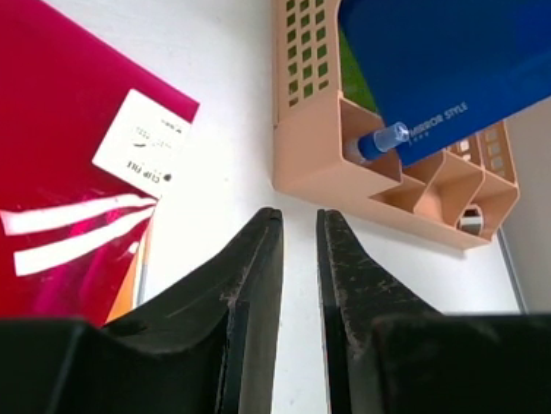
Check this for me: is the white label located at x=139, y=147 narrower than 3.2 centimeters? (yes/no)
no
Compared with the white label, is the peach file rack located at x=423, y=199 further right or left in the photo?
right
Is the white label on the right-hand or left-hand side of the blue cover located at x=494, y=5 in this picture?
left
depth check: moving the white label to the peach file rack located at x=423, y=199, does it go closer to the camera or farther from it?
farther
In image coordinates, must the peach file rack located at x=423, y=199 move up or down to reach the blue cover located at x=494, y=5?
up
